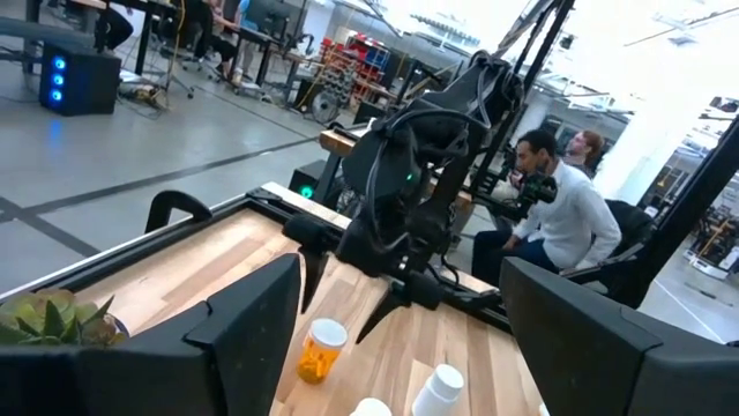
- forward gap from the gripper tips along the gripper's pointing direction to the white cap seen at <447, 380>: 9.9 in
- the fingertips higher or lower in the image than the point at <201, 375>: higher
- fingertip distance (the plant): 11.8 in
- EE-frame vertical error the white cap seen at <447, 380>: down 11.2 in
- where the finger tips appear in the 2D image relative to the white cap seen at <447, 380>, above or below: above
